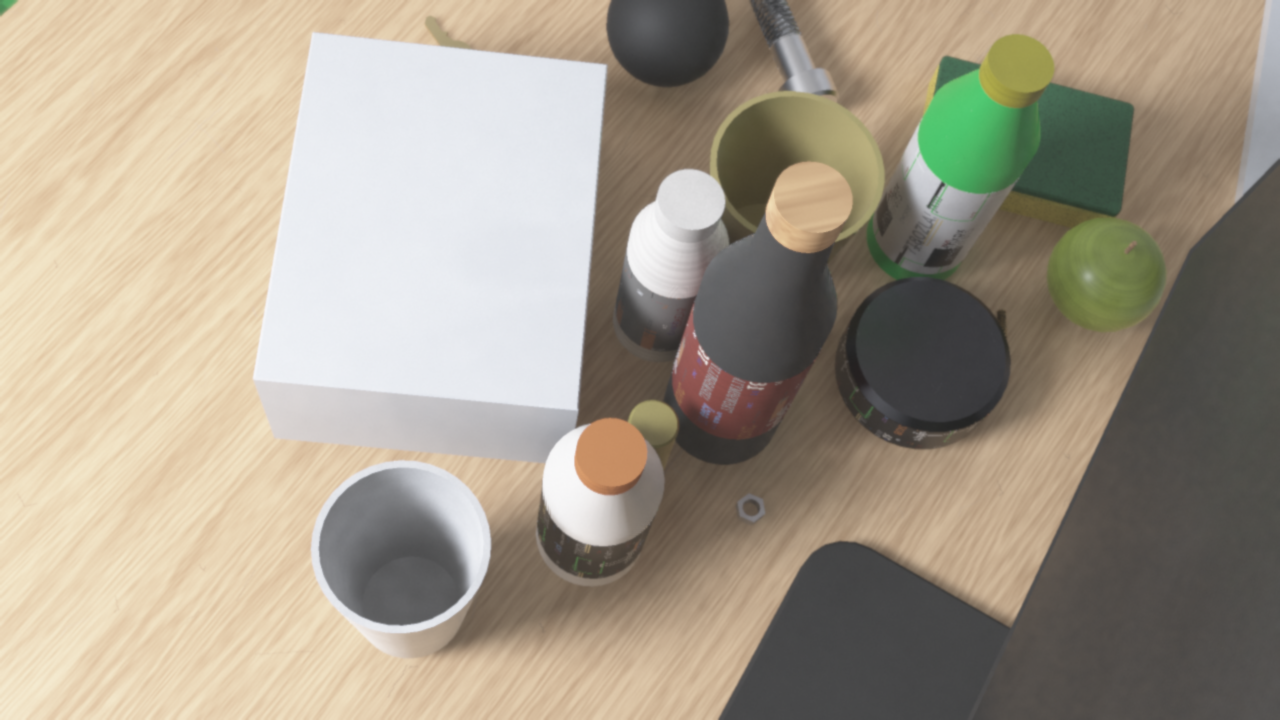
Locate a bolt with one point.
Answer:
(791, 50)

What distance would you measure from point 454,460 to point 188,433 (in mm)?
131

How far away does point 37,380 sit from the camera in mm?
759

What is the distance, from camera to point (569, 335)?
70.8 centimetres

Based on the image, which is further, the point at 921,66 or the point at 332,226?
the point at 921,66

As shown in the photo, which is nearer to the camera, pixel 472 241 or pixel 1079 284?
pixel 472 241

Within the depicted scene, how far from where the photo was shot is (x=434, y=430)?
73.3cm

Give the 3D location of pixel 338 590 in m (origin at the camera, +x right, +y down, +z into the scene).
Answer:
(-0.129, 0.099, 0.662)

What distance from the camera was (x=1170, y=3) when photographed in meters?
0.916

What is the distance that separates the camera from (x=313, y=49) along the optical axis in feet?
2.463

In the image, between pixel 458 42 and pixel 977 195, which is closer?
pixel 977 195

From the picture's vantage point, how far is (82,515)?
73.6 cm

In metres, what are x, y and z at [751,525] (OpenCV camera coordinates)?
(0.056, 0.082, 0.768)

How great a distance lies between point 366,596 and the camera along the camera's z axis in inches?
28.80

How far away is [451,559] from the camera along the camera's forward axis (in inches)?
28.38

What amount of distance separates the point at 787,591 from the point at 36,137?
17.90 inches

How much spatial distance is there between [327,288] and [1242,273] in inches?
15.35

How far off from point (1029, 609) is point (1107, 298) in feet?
0.745

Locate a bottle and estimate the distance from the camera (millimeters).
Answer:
[668, 264], 700 millimeters
